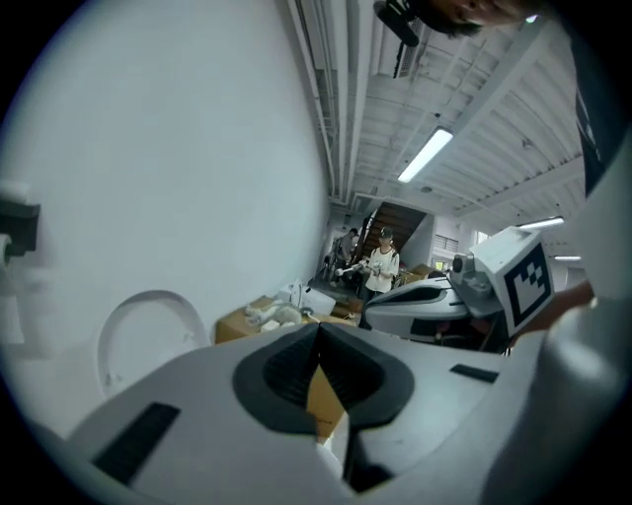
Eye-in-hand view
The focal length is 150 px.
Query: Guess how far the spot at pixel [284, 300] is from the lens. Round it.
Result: 4 feet
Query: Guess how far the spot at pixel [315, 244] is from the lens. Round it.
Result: 10 feet
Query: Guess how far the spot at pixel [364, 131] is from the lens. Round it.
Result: 5 feet
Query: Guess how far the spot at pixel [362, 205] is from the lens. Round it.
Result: 12 feet
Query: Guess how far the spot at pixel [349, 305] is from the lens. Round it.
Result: 10 feet
